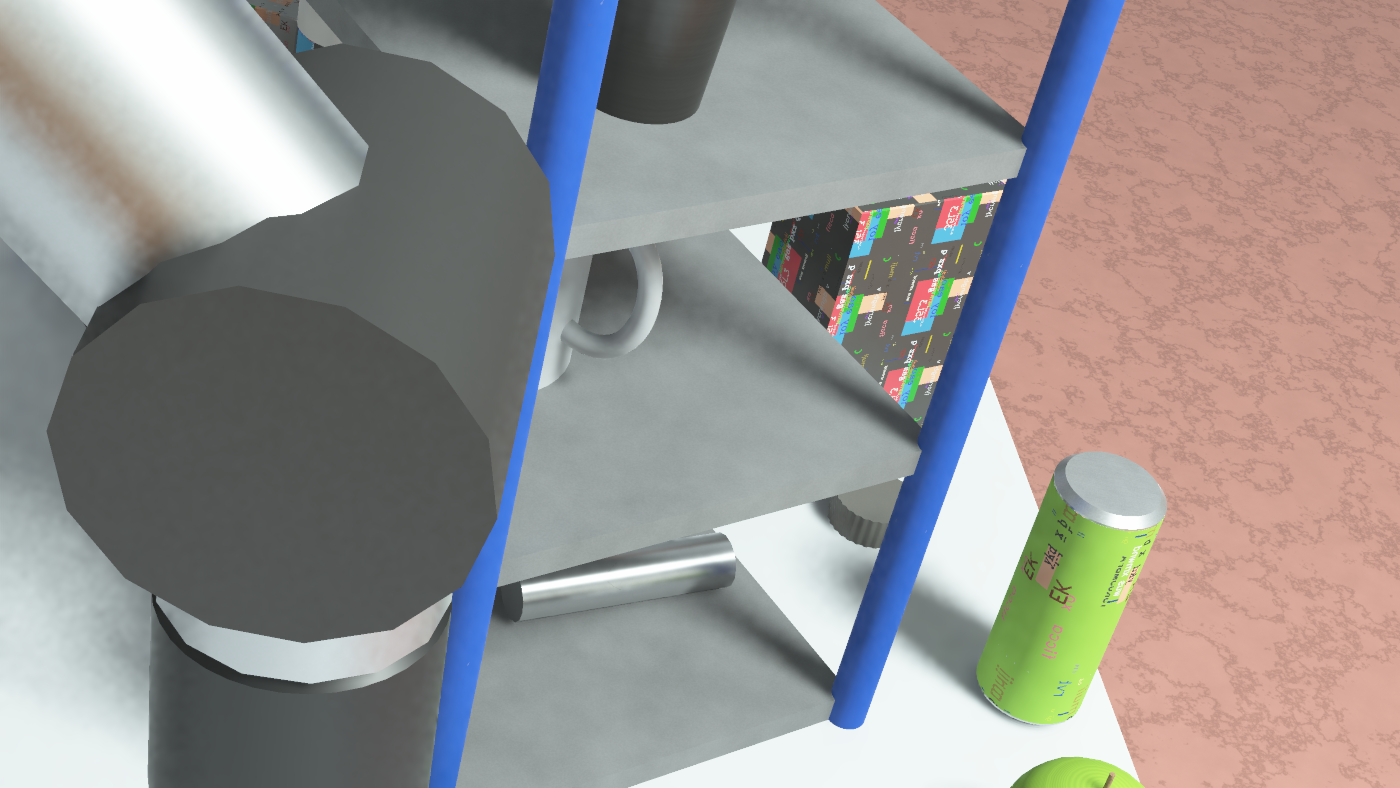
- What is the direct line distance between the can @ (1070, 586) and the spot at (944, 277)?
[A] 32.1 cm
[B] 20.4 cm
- B
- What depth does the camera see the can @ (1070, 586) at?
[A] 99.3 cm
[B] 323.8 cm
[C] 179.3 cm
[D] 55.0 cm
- A
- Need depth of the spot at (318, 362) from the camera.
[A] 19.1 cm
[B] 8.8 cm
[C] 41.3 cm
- C
